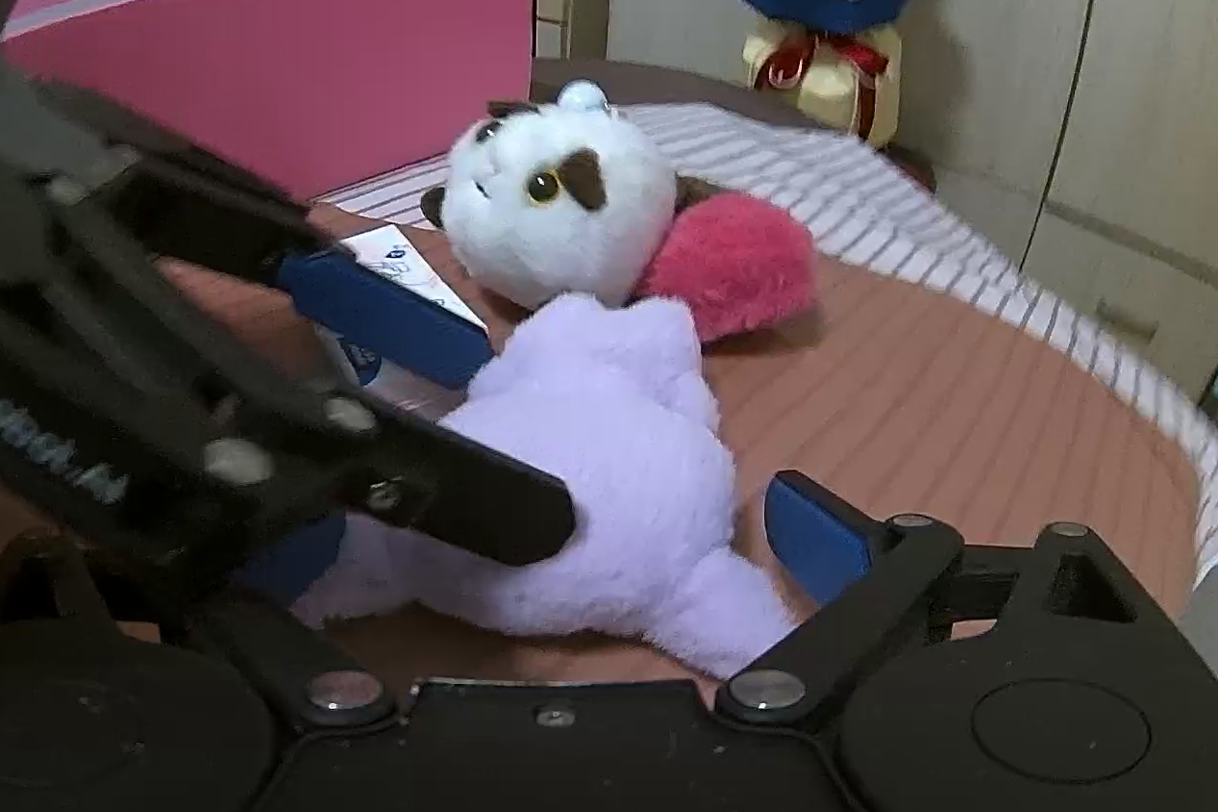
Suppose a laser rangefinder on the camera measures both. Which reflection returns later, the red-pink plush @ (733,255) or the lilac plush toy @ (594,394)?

The red-pink plush

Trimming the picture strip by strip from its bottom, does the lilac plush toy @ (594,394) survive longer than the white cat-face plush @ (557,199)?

No

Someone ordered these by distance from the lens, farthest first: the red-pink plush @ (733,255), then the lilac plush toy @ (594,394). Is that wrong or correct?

Correct

